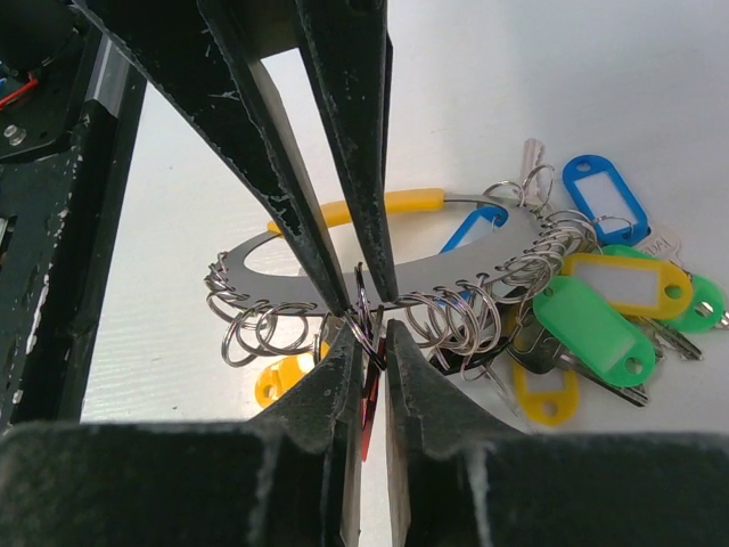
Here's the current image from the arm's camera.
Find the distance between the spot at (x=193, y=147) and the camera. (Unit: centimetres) 29.8 centimetres
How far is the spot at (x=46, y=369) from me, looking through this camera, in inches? 10.7 inches
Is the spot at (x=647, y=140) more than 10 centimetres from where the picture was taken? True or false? True
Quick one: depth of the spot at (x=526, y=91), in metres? 0.241 metres
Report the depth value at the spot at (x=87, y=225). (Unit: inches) 12.4 inches
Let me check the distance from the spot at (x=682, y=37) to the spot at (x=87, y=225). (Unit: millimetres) 349 millimetres
